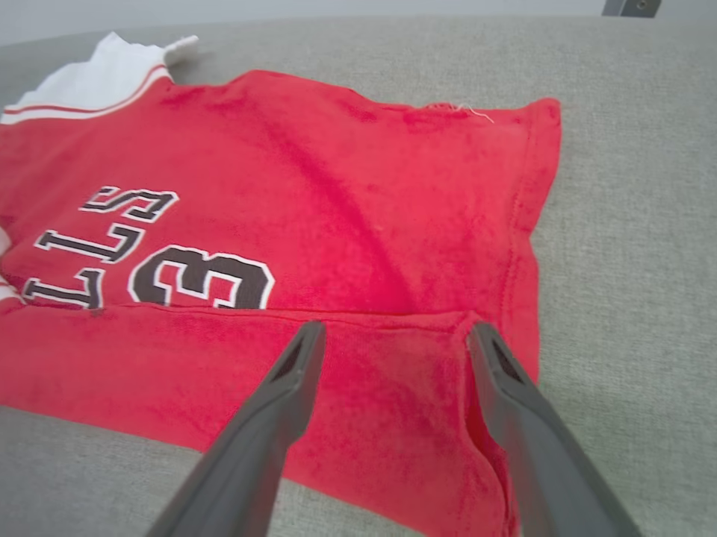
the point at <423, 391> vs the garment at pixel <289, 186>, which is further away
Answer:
The garment at pixel <289, 186>
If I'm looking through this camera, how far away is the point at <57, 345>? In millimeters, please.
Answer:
~204 millimeters
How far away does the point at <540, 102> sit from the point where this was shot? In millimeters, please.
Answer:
~208 millimeters
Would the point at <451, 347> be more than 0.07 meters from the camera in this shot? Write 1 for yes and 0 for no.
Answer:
1
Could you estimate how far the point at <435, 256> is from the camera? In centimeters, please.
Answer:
~18.2 centimeters
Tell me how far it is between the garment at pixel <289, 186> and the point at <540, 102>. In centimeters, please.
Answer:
~15.8 centimeters
